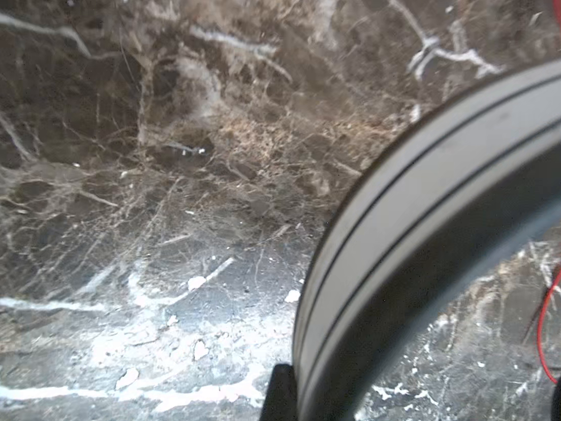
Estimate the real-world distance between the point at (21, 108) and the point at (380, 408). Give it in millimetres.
296 millimetres.
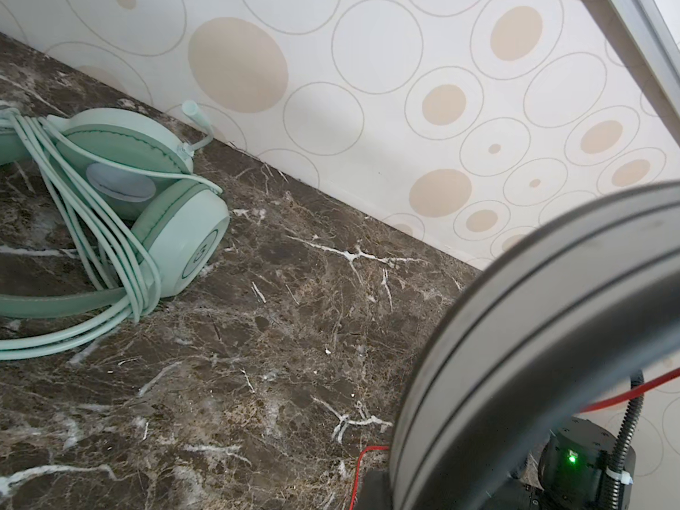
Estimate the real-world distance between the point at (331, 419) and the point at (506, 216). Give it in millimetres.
457 millimetres.
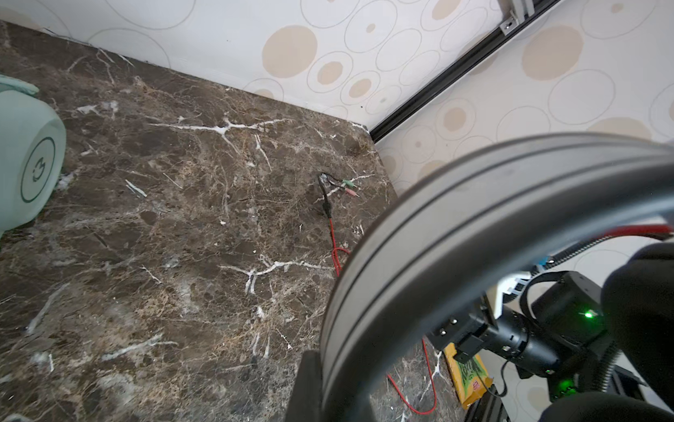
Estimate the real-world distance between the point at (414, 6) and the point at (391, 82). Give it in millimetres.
197 millimetres.
